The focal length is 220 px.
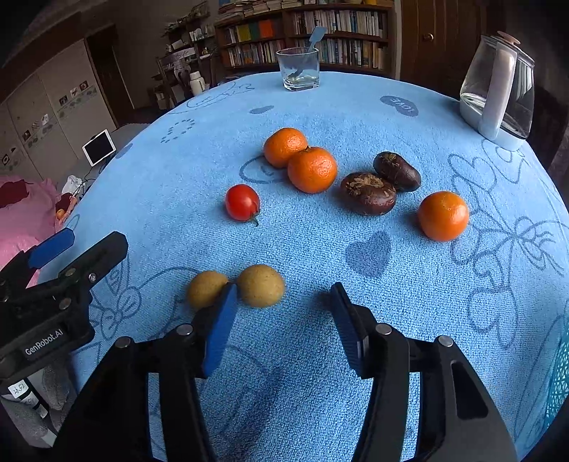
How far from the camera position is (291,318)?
0.120 meters

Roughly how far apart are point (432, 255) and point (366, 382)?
3.75 inches

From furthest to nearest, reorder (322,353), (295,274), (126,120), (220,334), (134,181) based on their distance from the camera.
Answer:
(126,120) → (134,181) → (295,274) → (322,353) → (220,334)

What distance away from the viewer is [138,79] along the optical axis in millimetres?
2621

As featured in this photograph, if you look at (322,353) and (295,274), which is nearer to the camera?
(322,353)

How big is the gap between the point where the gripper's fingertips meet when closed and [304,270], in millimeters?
19

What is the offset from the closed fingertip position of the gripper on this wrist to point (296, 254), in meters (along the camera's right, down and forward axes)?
(0.009, -0.022, 0.014)

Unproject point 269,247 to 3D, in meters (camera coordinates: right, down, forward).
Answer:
(-0.009, 0.010, 0.150)

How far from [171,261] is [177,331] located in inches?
3.71

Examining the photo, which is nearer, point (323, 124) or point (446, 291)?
point (446, 291)

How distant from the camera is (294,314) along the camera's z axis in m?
0.121

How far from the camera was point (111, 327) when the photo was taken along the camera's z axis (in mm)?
120

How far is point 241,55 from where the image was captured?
1596 millimetres

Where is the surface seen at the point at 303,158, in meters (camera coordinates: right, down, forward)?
(0.016, -0.055, 0.156)

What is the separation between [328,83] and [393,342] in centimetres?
41.1

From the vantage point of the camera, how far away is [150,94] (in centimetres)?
265.1

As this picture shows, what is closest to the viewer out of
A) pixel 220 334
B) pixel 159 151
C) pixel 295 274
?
pixel 220 334

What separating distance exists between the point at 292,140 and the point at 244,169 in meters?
0.056

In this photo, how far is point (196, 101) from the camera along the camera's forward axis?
1.150 feet

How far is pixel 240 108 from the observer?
0.290 m

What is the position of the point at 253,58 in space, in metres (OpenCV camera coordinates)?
(-0.269, -1.650, 1.574)

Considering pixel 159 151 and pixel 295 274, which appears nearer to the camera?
pixel 295 274

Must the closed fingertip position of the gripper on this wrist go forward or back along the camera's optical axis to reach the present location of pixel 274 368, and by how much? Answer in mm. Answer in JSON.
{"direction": "back", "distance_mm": 26}

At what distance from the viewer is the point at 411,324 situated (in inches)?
4.11

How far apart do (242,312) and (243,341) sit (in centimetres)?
1.8

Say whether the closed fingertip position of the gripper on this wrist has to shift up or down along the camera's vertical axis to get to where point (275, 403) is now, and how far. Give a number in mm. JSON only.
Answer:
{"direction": "down", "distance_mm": 55}
